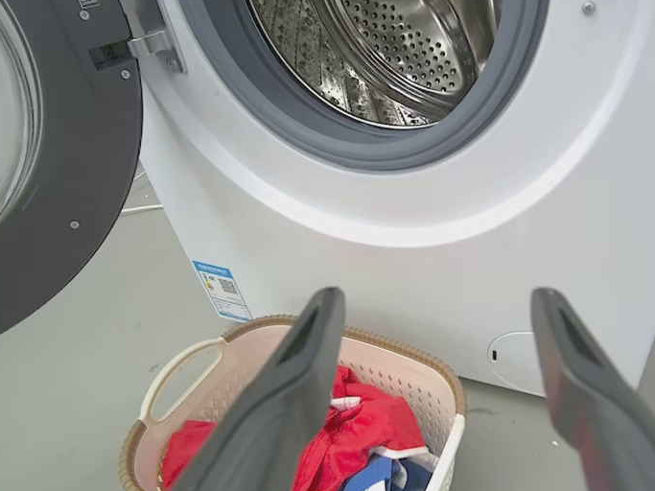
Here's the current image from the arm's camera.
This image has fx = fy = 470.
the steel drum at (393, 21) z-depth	75.8 centimetres
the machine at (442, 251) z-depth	47.5 centimetres
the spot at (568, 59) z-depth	33.1 centimetres
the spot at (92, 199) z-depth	53.2 centimetres
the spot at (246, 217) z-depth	60.3 centimetres
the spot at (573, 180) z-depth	35.9 centimetres
